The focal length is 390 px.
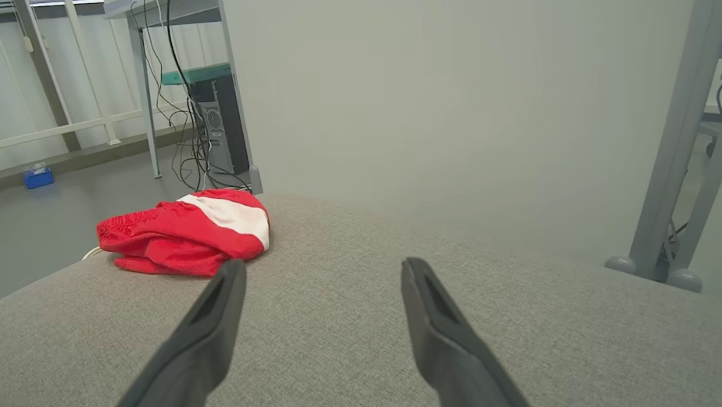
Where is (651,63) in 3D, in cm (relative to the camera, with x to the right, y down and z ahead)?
(35.2, -17.1, 50.0)

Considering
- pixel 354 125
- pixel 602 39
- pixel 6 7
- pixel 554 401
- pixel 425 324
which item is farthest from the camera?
pixel 6 7

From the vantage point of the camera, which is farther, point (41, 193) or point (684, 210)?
point (41, 193)

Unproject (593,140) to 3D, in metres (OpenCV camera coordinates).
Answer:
(0.320, -0.087, 0.570)

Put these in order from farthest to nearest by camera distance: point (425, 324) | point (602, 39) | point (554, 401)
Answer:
point (602, 39)
point (554, 401)
point (425, 324)

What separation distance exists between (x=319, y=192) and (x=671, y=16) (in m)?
0.72

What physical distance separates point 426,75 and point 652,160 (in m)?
0.35

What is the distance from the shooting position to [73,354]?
0.28 metres

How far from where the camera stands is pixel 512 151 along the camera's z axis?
0.65 metres

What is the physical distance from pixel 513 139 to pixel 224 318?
630 mm

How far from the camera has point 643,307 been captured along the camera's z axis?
305 mm

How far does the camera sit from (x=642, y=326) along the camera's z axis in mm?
281

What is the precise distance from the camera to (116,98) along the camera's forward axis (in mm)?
2054

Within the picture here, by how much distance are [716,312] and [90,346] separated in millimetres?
478

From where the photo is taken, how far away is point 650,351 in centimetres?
25.6

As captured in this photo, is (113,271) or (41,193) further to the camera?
(41,193)

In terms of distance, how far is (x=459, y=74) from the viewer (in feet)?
2.15

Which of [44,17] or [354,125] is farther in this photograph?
[44,17]

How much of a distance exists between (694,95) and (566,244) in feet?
0.85

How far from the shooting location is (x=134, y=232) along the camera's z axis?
391mm

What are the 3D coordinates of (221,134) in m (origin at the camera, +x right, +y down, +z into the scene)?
(-0.539, -0.268, 1.445)

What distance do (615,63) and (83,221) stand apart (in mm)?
1643

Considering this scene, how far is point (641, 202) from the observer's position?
1.846 feet
